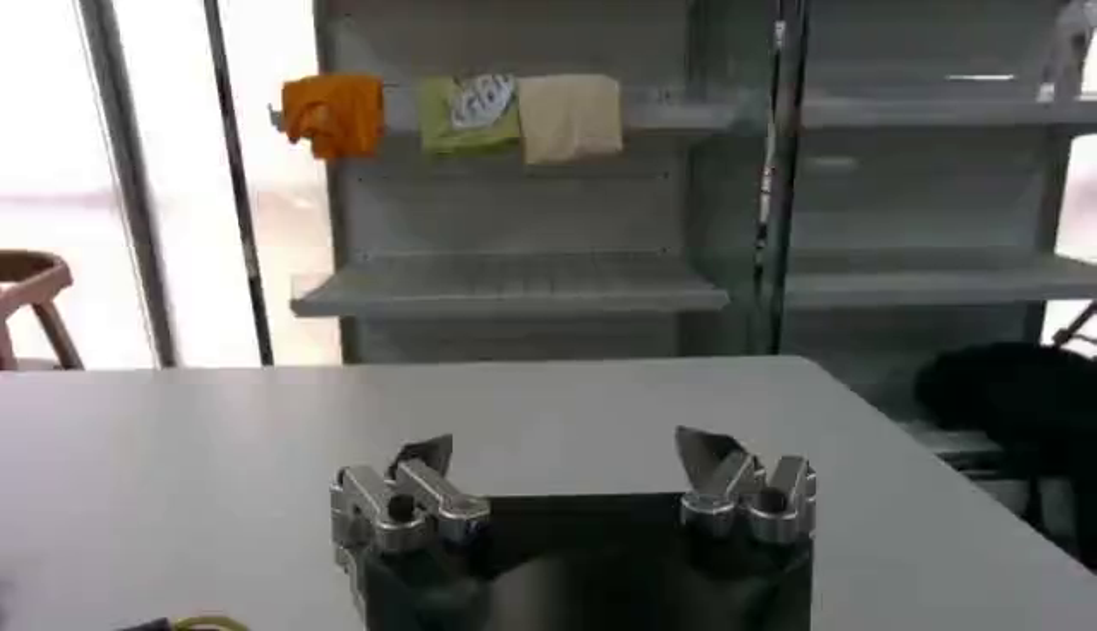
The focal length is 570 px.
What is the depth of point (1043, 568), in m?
0.316
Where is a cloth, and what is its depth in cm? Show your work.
Location: (333, 103)
Endpoints: (283, 116), (383, 116)
Span in the image = 383 - 283 = 100 px
True span ≈ 18.8 cm
Distance from the camera = focal length · true span / span in the image = 570 · 18.8 / 100 = 107.2 cm
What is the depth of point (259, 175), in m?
1.651
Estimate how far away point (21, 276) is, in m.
1.615
